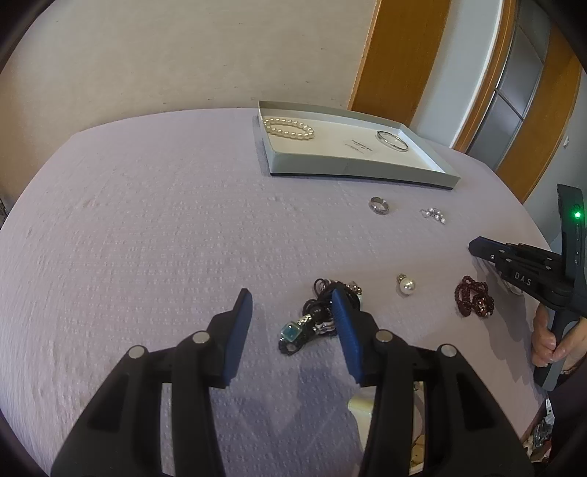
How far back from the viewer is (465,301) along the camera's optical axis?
0.155 meters

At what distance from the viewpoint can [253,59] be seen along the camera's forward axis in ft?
0.986

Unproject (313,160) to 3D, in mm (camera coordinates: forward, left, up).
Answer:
(218, -21, 81)

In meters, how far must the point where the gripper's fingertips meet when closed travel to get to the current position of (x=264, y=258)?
0.042

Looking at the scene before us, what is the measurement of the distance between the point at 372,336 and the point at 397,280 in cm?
10.4

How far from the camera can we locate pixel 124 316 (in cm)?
11.2

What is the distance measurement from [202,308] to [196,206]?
9.4cm

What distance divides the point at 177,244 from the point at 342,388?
0.150m

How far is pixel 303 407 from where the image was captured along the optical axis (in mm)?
101

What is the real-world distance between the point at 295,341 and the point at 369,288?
0.072m

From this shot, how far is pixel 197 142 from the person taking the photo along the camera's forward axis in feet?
0.832

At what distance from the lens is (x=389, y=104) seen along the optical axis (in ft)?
1.265

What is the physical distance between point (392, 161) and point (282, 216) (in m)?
0.219

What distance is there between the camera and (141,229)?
15.7 centimetres

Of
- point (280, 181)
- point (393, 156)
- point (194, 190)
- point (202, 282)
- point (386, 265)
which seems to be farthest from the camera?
point (393, 156)

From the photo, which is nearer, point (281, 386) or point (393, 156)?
point (281, 386)

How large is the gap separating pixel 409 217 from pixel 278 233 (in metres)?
0.148

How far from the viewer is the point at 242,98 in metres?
0.359

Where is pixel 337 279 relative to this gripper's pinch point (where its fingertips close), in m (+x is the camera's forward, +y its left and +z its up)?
(0.029, -0.033, 0.007)

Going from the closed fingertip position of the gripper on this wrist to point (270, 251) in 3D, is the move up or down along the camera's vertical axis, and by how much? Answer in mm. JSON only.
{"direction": "up", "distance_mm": 27}

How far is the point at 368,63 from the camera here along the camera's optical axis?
0.311 m

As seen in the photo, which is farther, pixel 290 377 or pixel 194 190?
pixel 194 190

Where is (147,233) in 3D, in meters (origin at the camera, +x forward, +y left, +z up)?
(0.155, 0.117, 0.005)

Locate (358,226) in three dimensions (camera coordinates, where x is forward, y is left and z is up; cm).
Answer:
(19.8, -6.1, 1.3)

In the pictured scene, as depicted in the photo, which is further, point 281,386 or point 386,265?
point 386,265

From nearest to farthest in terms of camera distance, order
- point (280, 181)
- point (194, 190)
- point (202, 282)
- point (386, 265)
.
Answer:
point (202, 282), point (386, 265), point (194, 190), point (280, 181)

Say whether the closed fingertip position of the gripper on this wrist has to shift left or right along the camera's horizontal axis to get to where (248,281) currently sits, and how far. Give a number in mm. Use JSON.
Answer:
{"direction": "left", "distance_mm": 29}
